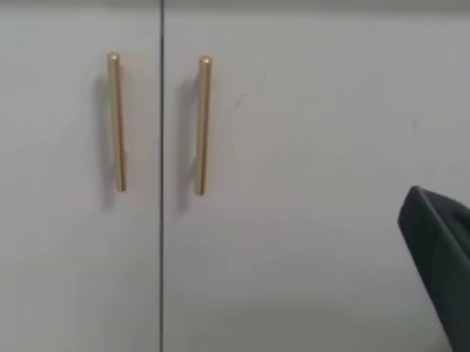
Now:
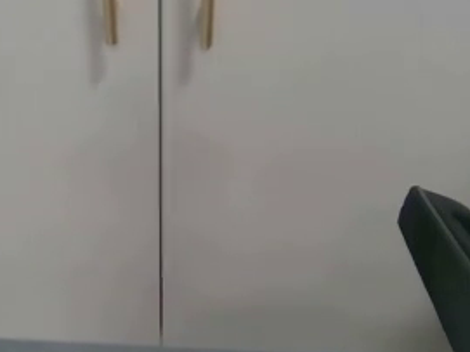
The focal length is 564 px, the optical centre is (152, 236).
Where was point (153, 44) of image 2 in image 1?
[155, 184]
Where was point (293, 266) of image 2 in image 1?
[277, 348]
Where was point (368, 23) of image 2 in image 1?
[336, 173]
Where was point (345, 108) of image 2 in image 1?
[319, 232]
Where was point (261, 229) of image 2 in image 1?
[248, 320]
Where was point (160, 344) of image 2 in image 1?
out of view
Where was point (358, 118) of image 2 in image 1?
[330, 240]
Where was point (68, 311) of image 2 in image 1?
out of view
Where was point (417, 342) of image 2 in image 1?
out of view
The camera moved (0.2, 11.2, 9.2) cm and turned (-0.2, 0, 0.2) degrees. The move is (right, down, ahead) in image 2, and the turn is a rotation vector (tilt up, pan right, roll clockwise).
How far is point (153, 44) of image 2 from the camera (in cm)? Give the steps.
Match in image 1: (155, 184)
Lens distortion: small
With the camera's turn undone = (155, 184) rotated by (0.2, 0, -0.2) degrees = (155, 182)
Parallax in y = 182 - 44 = 138 px
Pixels from centre = 182 - 236 = -54 px
Depth = (focal length · move down - pixels from centre · move ahead) / parallax = (564 · 11.2 - (-54) · 9.2) / 138 = (6316.8 - (-496.8)) / 138 = 6813.6 / 138 = 49.4 cm
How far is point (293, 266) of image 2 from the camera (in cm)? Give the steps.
Match in image 1: (277, 348)
Lens distortion: small
With the camera's turn undone = (277, 348) rotated by (0.2, 0, -0.2) degrees = (277, 346)
Parallax in y = 346 - 266 = 80 px
Pixels from centre = 346 - 236 = 110 px
Depth = (focal length · move down - pixels from centre · move ahead) / parallax = (564 · 11.2 - 110 · 9.2) / 80 = (6316.8 - 1012) / 80 = 5304.8 / 80 = 66.3 cm
